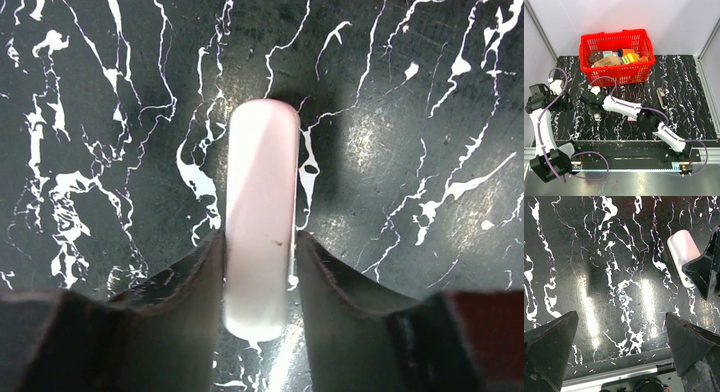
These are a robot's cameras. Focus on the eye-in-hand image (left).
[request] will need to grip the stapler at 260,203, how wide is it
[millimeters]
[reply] In reality, the stapler at 260,203 is 29 millimeters wide.
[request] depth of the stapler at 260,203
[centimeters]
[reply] The distance between the lens and the stapler at 260,203 is 13.5 centimeters.
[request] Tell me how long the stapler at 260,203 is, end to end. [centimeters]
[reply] Tip to tip, the stapler at 260,203 measures about 10.7 centimeters.
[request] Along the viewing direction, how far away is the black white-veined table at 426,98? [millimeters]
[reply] The depth of the black white-veined table at 426,98 is 151 millimeters.
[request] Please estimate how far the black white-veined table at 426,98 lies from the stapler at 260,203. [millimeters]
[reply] The straight-line distance between the black white-veined table at 426,98 and the stapler at 260,203 is 94 millimeters.
